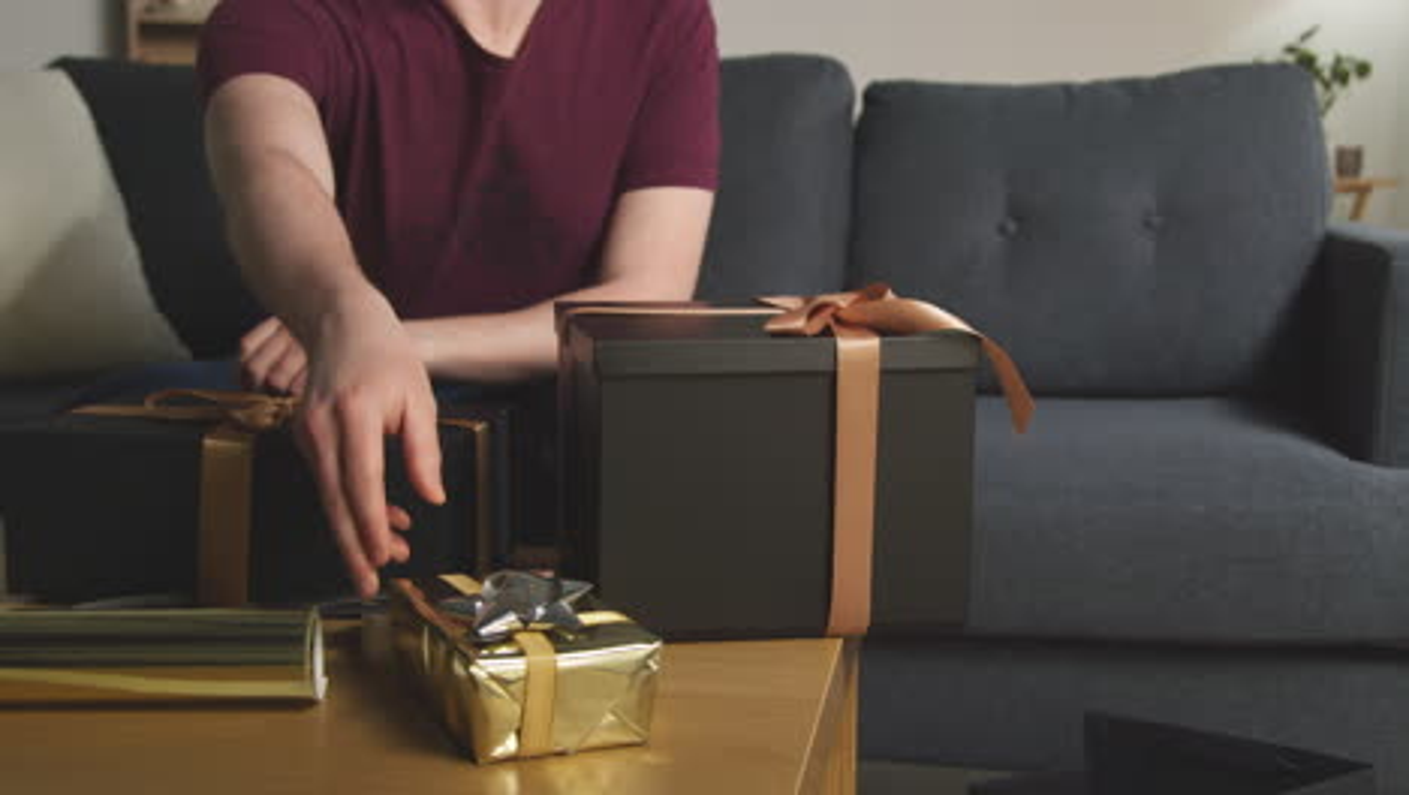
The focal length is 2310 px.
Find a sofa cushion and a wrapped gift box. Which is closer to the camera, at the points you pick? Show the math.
Sofa cushion: pixel (1100, 218), depth ≈ 288.9 cm
Wrapped gift box: pixel (766, 474), depth ≈ 145.0 cm
Depths: 145.0 < 288.9
Answer: wrapped gift box
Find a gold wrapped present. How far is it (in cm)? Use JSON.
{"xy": [525, 670], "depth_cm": 123.6}
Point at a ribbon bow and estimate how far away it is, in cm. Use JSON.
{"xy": [892, 323], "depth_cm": 146.4}
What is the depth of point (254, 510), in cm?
150.6
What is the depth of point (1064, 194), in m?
2.909
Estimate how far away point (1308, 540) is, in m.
2.279
